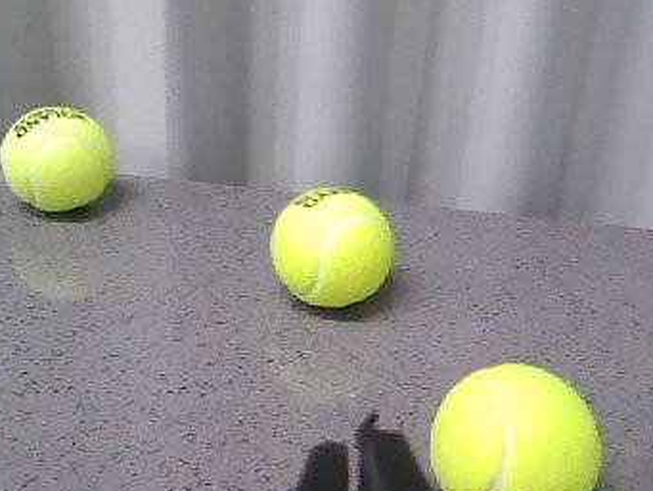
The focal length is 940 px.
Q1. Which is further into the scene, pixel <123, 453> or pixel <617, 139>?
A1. pixel <617, 139>

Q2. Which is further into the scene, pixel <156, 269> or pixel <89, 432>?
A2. pixel <156, 269>

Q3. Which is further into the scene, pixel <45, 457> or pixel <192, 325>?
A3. pixel <192, 325>

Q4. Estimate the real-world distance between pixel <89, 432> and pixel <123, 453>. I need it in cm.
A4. 2.2

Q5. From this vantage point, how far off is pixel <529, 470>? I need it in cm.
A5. 35.0

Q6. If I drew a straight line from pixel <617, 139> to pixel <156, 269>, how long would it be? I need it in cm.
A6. 34.5

